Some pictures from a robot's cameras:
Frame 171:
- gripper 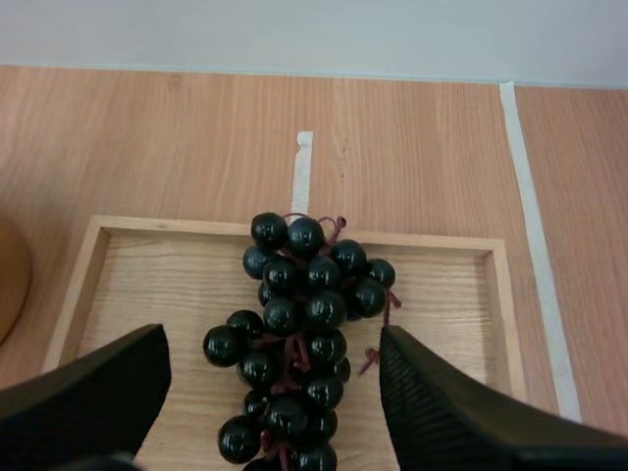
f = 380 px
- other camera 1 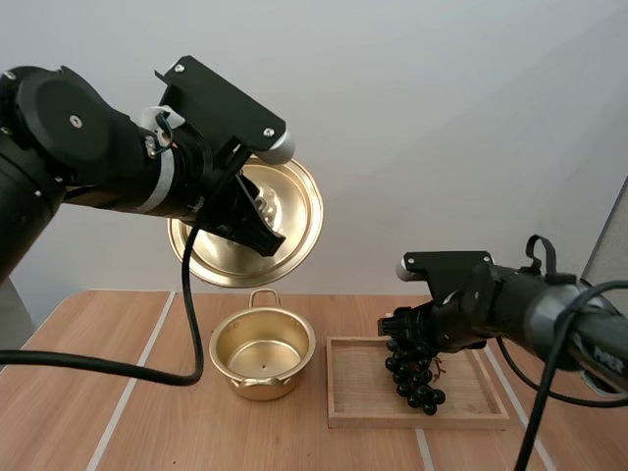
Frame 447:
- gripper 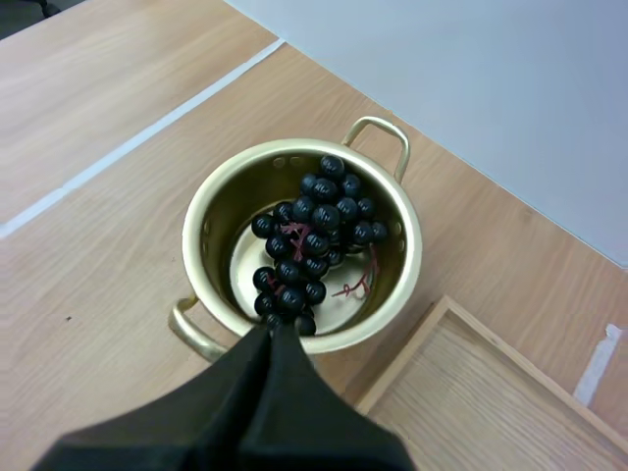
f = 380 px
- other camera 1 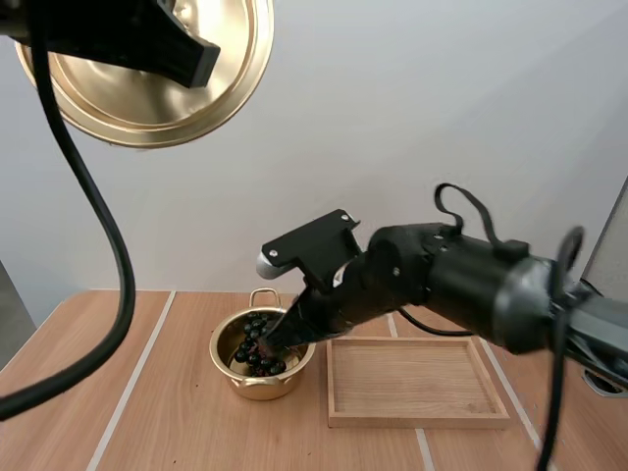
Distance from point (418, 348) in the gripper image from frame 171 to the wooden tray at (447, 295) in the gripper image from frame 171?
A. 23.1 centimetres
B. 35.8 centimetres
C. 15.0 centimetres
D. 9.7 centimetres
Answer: C
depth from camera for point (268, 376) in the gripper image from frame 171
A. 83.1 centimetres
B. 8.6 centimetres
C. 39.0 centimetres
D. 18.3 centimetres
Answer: D
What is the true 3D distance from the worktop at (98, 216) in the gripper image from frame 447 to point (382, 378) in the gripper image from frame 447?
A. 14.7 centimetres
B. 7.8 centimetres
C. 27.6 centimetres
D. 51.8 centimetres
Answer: C
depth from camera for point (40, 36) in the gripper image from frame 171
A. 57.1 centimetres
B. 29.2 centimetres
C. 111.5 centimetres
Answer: B
